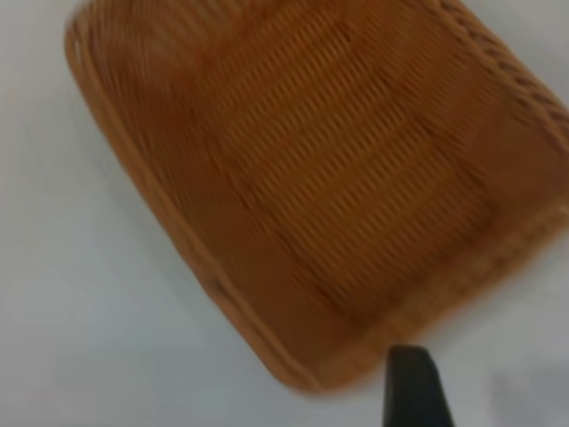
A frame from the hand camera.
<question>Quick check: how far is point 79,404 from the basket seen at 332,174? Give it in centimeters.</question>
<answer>24.1 cm</answer>
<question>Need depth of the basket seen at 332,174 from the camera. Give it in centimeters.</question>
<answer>43.2 cm</answer>
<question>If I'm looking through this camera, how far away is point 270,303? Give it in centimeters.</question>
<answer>35.6 cm</answer>
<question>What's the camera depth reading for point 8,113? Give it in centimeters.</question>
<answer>53.8 cm</answer>
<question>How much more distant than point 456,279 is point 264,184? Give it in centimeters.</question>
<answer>12.9 cm</answer>
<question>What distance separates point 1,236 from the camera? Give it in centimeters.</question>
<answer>50.9 cm</answer>
